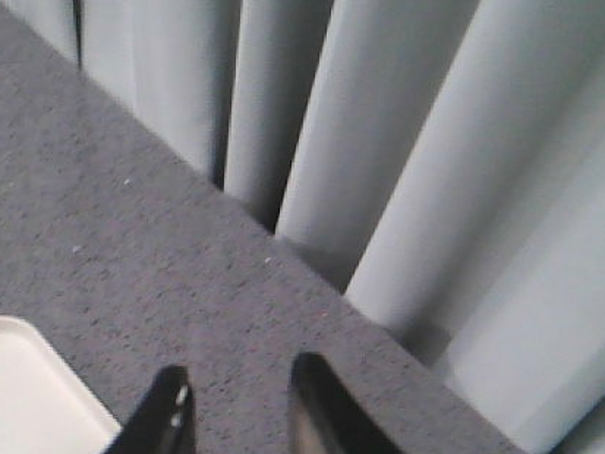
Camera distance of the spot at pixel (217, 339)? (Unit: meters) 0.536 meters
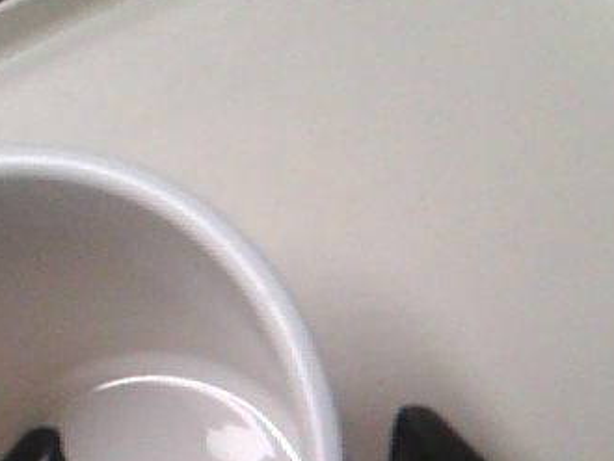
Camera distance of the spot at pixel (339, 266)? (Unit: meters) 0.212 meters
